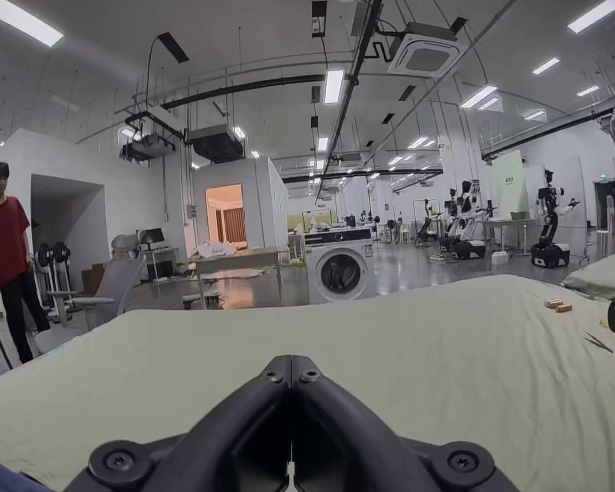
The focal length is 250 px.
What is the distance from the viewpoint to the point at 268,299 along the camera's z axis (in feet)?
11.03

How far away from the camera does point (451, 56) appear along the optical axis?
8.633 ft

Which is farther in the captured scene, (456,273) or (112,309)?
(456,273)

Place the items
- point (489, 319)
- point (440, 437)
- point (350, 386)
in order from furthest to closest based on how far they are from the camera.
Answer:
1. point (489, 319)
2. point (350, 386)
3. point (440, 437)

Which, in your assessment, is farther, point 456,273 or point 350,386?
point 456,273

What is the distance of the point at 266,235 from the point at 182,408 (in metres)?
6.71

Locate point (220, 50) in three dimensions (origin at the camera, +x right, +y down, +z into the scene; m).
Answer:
(-1.950, -4.602, 4.434)

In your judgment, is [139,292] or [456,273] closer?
[456,273]

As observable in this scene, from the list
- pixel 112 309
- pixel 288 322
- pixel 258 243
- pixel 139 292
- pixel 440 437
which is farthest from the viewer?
pixel 258 243

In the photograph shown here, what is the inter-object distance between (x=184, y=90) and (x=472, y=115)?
8.40 m

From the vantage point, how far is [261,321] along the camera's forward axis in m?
0.90

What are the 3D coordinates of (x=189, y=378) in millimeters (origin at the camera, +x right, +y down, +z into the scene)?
(-280, 321, 503)

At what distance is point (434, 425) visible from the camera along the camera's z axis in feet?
1.00

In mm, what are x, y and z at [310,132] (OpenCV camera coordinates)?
(133, -3981, 8204)

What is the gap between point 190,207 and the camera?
6.64m

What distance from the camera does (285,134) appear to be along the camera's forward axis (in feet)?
27.01

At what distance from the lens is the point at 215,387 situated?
0.47m

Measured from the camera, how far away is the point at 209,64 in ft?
15.83

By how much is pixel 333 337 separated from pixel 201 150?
636.0 cm

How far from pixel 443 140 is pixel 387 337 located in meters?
7.70

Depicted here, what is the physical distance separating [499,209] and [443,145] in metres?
2.88

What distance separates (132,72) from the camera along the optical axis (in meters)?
4.19

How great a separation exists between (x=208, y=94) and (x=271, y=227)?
3939 mm
